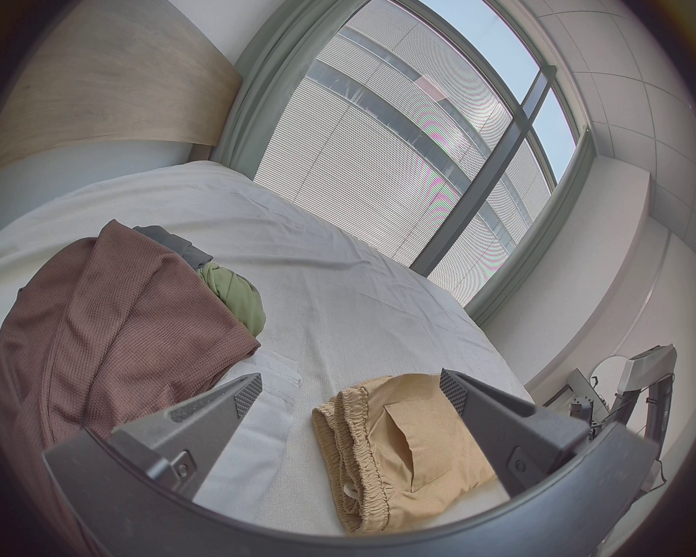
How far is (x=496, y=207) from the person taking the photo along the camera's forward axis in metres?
1.264

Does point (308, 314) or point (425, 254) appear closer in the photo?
point (308, 314)

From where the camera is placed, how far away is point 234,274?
0.241 meters

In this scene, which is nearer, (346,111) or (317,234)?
(317,234)

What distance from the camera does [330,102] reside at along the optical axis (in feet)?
2.752

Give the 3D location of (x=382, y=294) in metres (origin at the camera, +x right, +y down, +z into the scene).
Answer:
(0.115, 0.052, 0.636)

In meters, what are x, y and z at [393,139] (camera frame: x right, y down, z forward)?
(0.283, -0.855, 1.006)

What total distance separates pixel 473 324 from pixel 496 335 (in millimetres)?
902

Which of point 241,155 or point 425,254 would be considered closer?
point 241,155

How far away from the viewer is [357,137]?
0.972 m

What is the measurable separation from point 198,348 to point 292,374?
118mm

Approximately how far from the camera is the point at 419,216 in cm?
131.0

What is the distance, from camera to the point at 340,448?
0.156 metres

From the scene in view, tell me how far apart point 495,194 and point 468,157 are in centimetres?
36.5

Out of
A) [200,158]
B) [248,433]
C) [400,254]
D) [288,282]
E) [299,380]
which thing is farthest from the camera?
[400,254]

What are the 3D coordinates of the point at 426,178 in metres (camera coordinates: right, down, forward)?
(0.540, -0.687, 1.170)

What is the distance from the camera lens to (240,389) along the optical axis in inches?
2.76

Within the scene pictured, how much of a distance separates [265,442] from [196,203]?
0.550 metres

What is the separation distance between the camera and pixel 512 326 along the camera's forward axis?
5.075ft

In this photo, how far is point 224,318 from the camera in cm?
18.5

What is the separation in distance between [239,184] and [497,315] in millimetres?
2448

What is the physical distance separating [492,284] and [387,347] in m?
1.719

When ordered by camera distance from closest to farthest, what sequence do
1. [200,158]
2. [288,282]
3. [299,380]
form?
[299,380] → [288,282] → [200,158]
